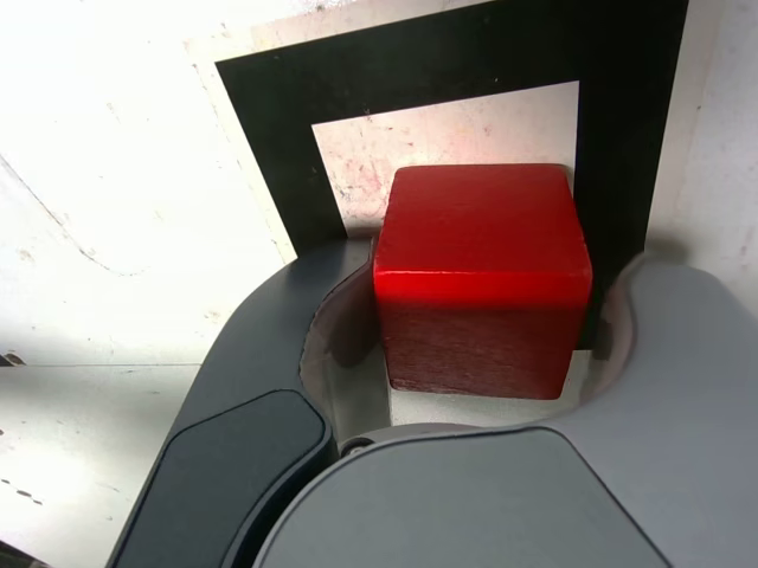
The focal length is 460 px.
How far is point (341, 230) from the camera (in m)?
0.13
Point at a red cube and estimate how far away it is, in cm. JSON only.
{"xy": [482, 271], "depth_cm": 8.5}
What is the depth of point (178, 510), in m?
0.06
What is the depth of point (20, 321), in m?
0.19
